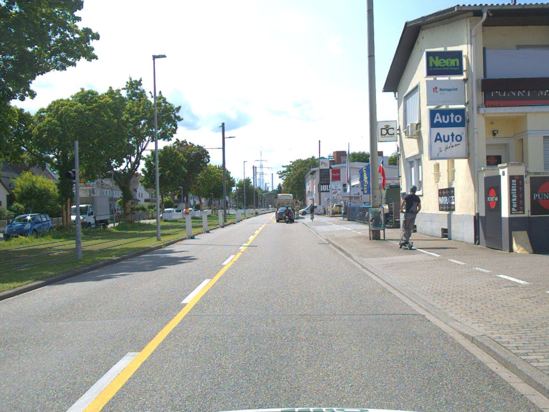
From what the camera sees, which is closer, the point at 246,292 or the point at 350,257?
the point at 246,292

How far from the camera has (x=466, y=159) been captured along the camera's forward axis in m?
18.2

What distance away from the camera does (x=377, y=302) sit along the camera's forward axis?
28.1ft

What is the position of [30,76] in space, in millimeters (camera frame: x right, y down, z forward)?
(-10595, -5387, 24486)

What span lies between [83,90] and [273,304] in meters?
35.0

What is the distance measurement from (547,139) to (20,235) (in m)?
28.8

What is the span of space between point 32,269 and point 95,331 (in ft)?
31.7

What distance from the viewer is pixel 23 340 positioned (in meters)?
6.55

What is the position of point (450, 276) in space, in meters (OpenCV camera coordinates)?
(3.49, 1.34, 10.91)

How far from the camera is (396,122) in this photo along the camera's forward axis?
2835cm

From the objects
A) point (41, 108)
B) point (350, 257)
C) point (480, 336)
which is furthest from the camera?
point (41, 108)

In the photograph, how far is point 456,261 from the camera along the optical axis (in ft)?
43.6

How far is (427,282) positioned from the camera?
10.5m

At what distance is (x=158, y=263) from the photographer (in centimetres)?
1596

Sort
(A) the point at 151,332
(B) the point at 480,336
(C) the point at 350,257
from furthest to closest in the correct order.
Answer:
1. (C) the point at 350,257
2. (A) the point at 151,332
3. (B) the point at 480,336

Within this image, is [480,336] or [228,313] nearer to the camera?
[480,336]

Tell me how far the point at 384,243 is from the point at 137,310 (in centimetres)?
1340

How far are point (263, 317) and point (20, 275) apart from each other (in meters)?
8.31

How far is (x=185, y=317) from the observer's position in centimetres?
751

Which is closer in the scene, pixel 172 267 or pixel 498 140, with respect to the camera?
pixel 172 267

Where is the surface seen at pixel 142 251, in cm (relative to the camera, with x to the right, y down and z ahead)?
(-483, 160, 2049)

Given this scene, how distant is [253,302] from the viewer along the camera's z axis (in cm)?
864

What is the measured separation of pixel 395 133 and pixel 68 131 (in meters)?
21.6
